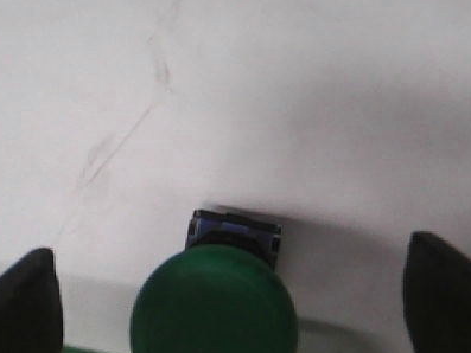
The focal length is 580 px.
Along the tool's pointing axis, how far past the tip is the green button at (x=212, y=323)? 11 millimeters
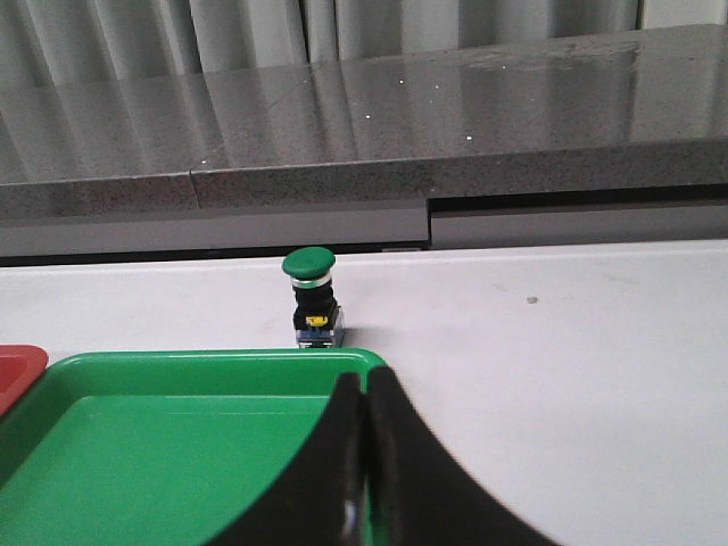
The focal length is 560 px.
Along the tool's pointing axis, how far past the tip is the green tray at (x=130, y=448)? 197 millimeters
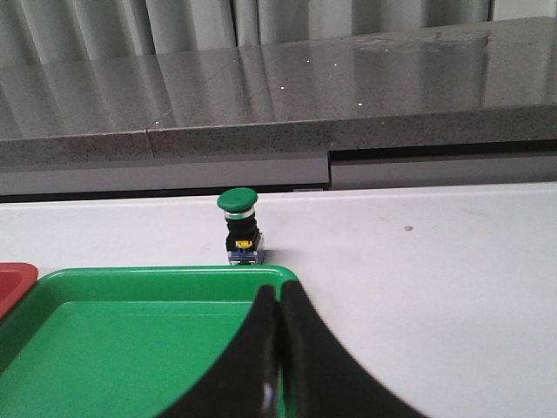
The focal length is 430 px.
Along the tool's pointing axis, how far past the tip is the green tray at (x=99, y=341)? 198 millimeters
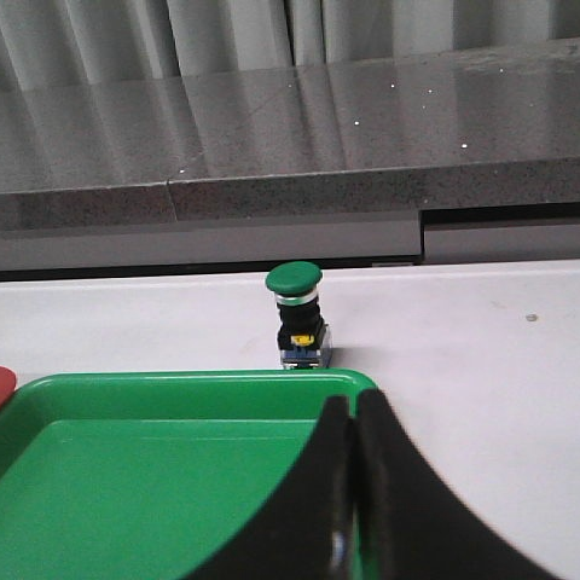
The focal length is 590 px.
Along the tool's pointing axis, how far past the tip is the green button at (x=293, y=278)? 273 millimeters
